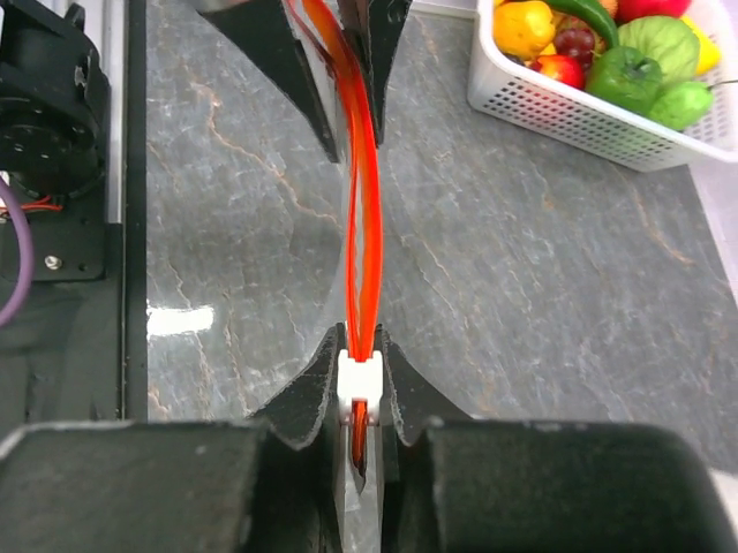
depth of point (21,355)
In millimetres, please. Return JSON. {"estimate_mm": 337}
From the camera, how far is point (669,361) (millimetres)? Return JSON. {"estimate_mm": 525}
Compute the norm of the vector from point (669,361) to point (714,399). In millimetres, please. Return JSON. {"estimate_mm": 72}
